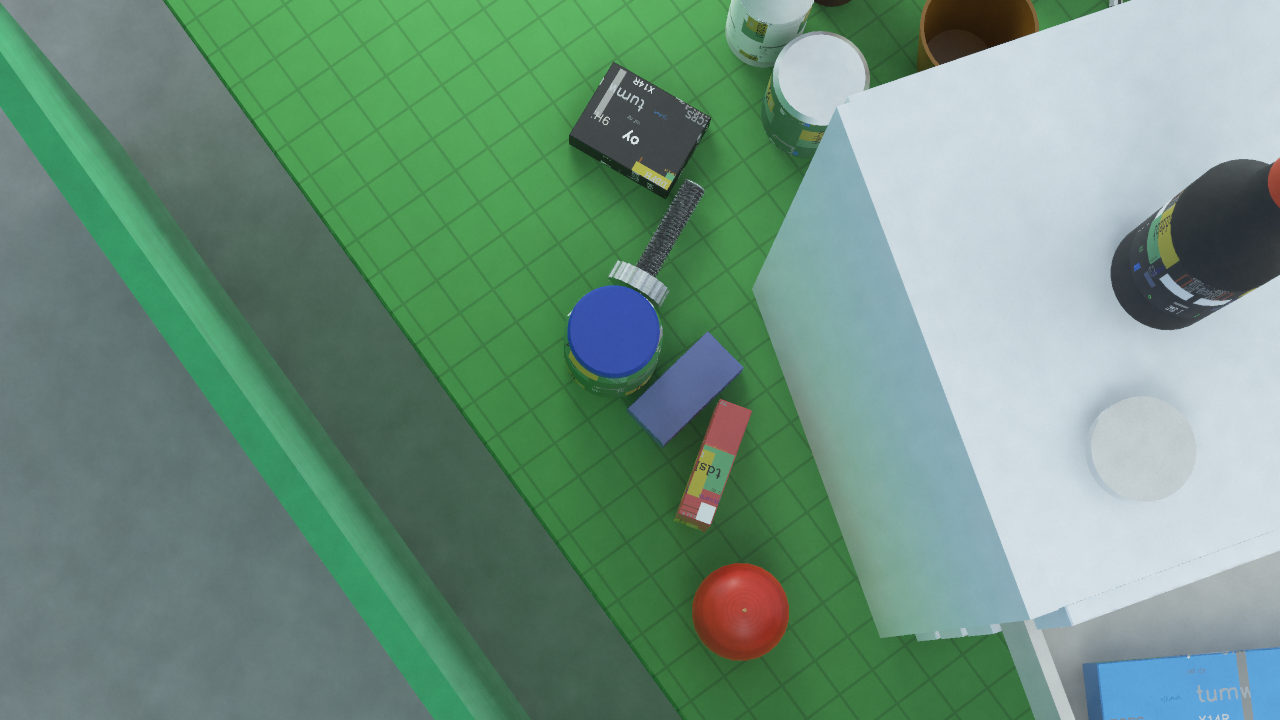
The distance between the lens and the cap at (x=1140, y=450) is 111 centimeters.
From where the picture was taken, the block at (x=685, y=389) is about 164 centimeters away.
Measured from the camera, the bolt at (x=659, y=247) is 165 centimeters away.
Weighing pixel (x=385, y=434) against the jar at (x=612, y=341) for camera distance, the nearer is the jar at (x=612, y=341).
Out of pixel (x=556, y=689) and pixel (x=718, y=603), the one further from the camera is pixel (x=556, y=689).
